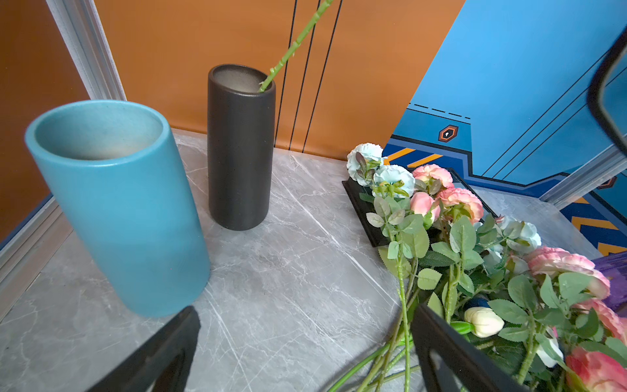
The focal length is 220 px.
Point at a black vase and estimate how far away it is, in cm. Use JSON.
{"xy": [240, 109], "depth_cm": 22.5}
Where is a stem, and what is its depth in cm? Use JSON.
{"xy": [371, 357], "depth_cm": 27.7}
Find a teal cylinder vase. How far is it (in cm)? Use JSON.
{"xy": [103, 149], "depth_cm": 16.7}
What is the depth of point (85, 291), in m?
0.259
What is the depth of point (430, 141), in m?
0.556
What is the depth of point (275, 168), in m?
0.474
